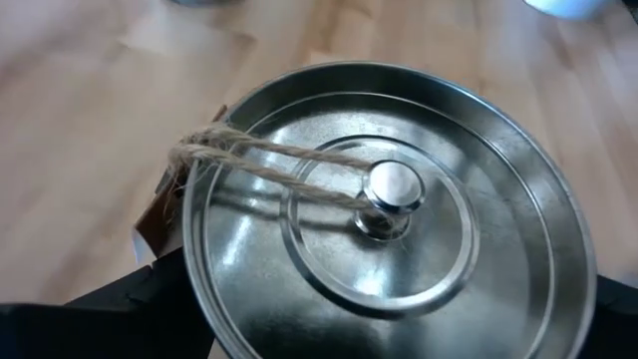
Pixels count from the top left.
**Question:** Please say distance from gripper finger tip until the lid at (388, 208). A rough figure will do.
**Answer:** roughly 3 centimetres

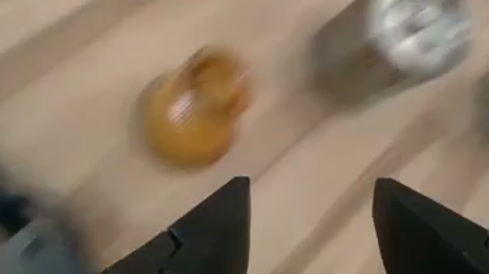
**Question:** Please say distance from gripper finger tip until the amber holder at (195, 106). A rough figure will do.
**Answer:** roughly 13 centimetres

